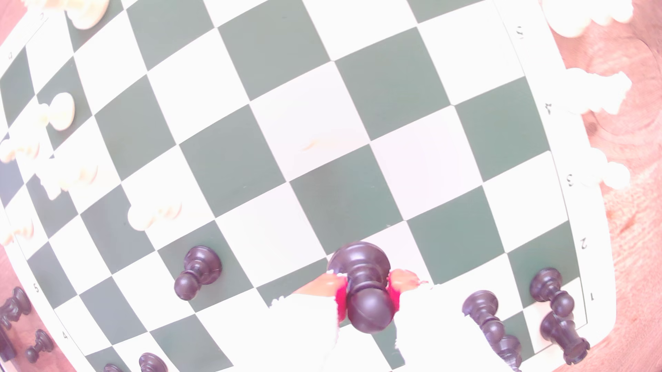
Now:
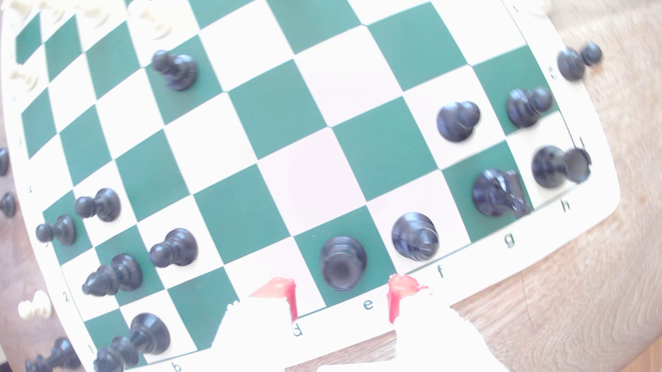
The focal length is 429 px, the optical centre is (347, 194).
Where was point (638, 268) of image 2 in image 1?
[621, 365]
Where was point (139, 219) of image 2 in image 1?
out of view
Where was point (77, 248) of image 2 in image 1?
out of view
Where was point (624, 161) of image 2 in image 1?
[625, 298]
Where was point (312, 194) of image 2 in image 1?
out of view
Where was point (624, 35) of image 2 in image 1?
[655, 178]
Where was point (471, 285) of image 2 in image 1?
out of view
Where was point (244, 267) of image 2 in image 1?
out of view
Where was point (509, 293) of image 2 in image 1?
out of view
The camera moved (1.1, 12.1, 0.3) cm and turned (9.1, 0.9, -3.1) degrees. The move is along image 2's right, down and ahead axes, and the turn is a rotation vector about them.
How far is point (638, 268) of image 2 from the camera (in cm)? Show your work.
In image 1: (621, 365)
Lens distortion: too large to triangulate
Depth: about 19.1 cm
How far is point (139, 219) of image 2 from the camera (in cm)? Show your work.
In image 1: out of view, so can't triangulate
Depth: about 18.5 cm
